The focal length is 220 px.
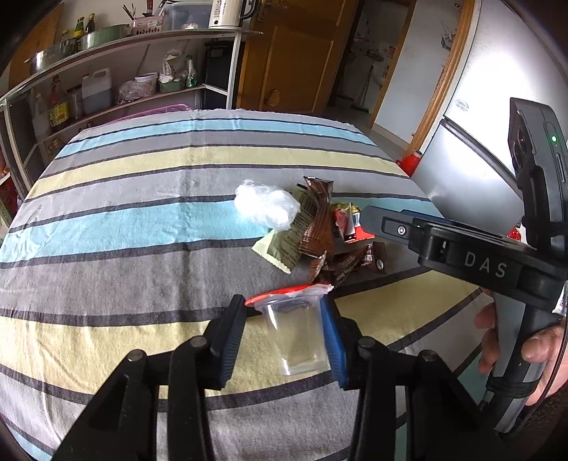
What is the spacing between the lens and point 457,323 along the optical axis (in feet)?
0.47

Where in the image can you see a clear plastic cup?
(298, 337)

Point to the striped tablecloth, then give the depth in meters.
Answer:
(125, 226), 0.142 meters

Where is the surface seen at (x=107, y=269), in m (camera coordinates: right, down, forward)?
(-0.121, 0.018, 0.117)

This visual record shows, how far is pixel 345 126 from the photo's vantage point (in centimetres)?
38.8

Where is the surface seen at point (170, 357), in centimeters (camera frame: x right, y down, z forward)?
(-4.5, 4.6, 7.2)

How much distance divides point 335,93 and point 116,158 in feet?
10.28

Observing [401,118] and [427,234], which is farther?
[401,118]

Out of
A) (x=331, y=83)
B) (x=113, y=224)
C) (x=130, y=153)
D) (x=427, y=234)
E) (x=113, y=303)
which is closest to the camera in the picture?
(x=427, y=234)

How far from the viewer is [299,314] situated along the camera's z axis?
0.380 feet

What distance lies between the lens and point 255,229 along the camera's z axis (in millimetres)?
166

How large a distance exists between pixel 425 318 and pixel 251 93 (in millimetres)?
1265

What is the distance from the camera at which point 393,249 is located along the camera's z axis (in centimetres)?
18.4

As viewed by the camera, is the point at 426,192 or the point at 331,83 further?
the point at 331,83

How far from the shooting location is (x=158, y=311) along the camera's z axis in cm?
11.1

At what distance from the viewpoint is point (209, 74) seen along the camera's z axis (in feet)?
2.92

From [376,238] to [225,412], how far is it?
0.18m

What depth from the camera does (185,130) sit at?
0.26 meters

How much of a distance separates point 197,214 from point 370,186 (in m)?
0.20
